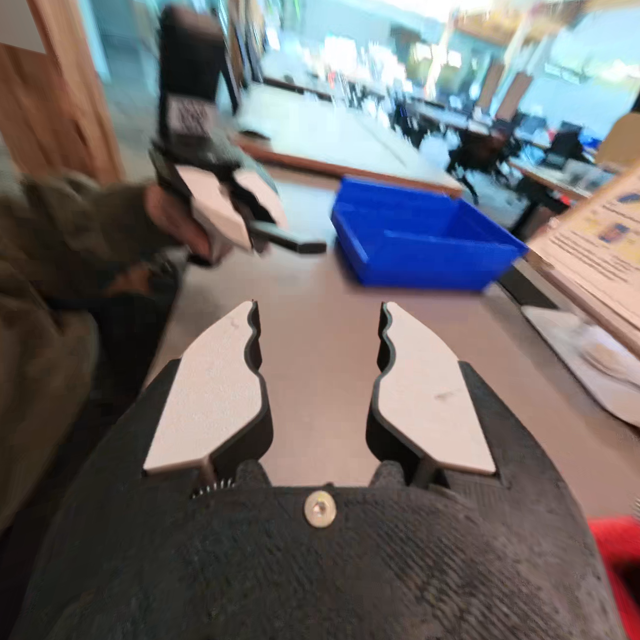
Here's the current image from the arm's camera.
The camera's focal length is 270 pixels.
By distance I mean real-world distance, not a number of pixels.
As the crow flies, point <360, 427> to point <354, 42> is 702.6 cm.
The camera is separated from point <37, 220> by 27.0 cm.
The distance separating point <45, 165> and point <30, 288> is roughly 65.5 cm.
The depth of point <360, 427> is 27.4 cm.
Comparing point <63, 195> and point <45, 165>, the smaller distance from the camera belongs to point <63, 195>.
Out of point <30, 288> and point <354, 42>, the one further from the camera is point <354, 42>.
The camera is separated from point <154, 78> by 417.9 cm.
